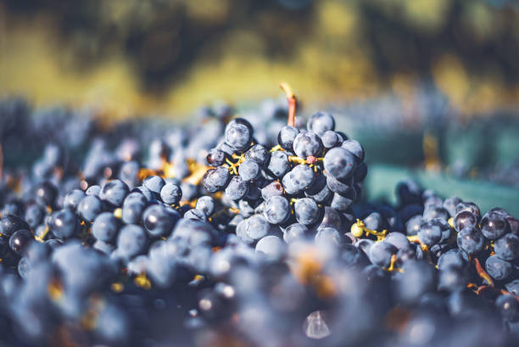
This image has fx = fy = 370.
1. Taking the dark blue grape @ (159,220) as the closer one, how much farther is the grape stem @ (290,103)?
approx. 40mm
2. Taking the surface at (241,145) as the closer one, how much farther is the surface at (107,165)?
approx. 41mm
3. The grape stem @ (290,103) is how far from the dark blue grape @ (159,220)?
approx. 81mm
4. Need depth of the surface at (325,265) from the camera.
approx. 108mm
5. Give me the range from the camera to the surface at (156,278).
approx. 120mm
